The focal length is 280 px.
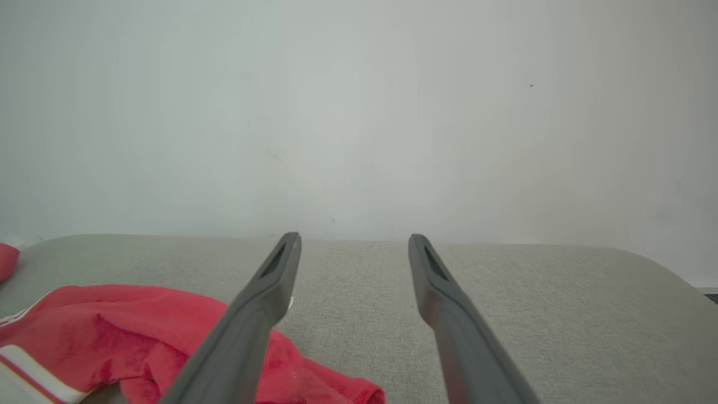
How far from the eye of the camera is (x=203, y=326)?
211 mm

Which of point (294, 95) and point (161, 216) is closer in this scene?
point (294, 95)

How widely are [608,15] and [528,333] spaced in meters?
0.559

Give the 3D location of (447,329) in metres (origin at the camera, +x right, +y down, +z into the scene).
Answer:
(0.023, 0.032, 0.069)

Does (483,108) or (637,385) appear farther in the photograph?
(483,108)

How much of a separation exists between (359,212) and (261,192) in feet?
0.798

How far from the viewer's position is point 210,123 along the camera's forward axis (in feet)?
2.032

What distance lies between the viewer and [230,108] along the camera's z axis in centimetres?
59.9

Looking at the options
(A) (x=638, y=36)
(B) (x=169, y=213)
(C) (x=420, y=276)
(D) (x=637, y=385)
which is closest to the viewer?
(C) (x=420, y=276)

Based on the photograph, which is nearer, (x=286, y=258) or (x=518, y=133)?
(x=286, y=258)

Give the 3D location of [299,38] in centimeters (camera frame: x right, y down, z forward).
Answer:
(-11.0, -31.0, 52.8)

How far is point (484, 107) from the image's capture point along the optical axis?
21.00 inches

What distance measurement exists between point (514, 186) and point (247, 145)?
595 millimetres

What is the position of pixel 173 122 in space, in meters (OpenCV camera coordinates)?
(-0.422, -0.179, 0.631)

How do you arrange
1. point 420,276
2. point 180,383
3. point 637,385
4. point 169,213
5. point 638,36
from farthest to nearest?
1. point 169,213
2. point 638,36
3. point 637,385
4. point 420,276
5. point 180,383

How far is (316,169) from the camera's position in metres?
0.633

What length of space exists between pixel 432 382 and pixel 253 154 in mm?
576

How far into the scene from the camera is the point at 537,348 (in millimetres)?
228

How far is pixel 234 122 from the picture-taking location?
0.612 meters

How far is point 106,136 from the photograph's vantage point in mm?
670

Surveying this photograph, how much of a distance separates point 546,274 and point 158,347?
0.387m

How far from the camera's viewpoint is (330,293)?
0.977ft

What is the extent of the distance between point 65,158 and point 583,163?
1.257 m
